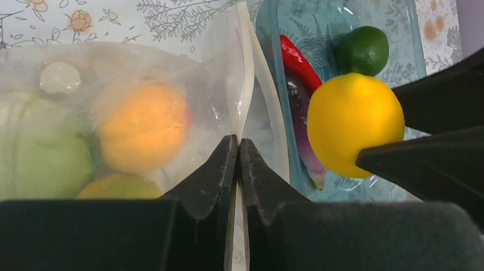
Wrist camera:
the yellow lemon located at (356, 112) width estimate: 68 mm
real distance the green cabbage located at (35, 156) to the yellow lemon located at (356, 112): 214 mm
